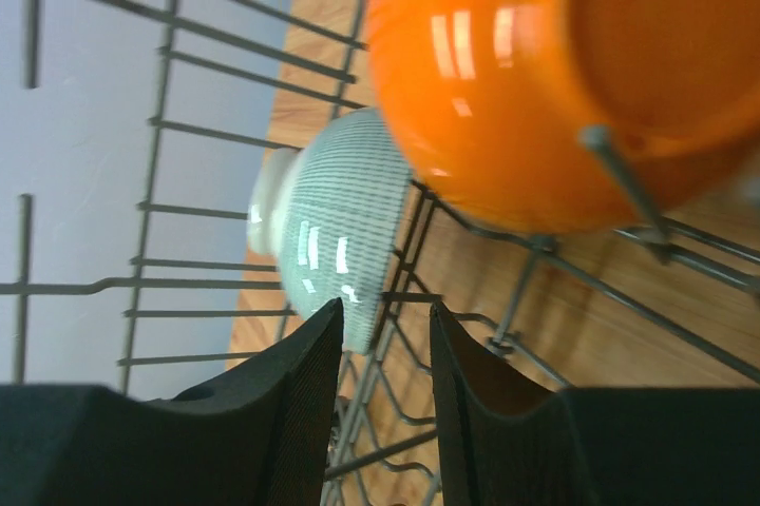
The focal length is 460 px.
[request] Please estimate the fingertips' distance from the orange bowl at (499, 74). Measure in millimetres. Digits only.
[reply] 84
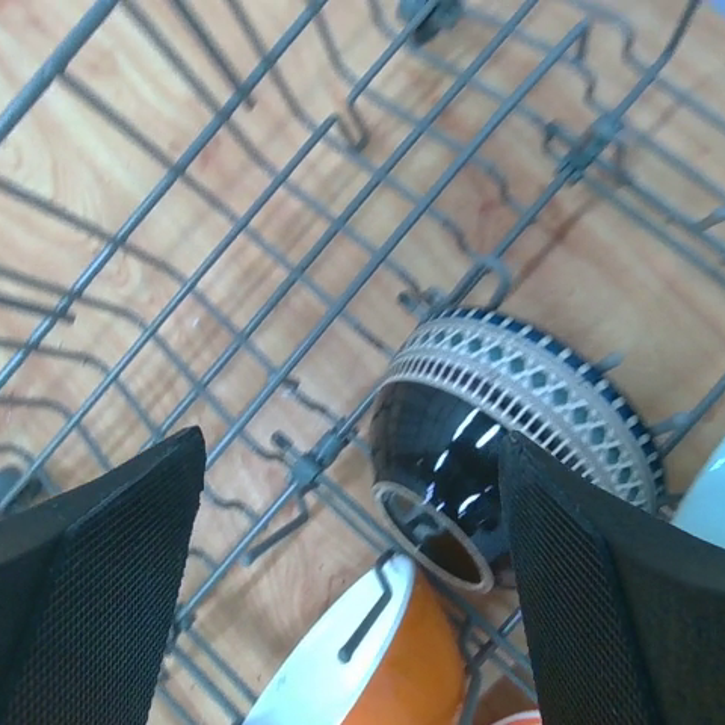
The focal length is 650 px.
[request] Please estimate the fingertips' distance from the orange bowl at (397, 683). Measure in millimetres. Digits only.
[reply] 97
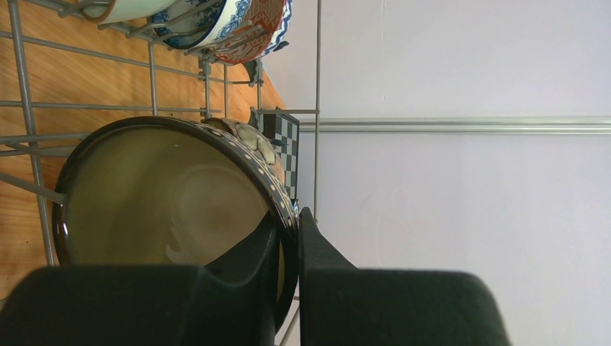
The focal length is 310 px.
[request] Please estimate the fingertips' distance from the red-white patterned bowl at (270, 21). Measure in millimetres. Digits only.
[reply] 225
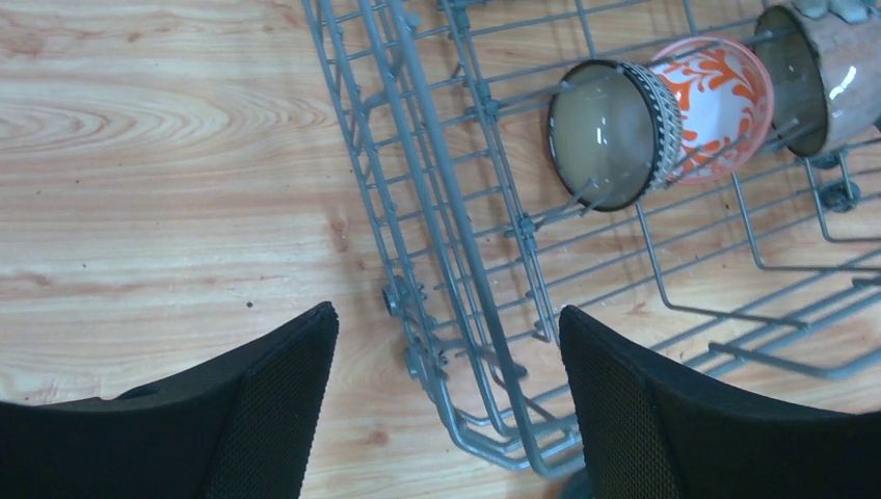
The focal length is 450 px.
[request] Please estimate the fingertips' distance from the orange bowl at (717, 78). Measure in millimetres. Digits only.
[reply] 310
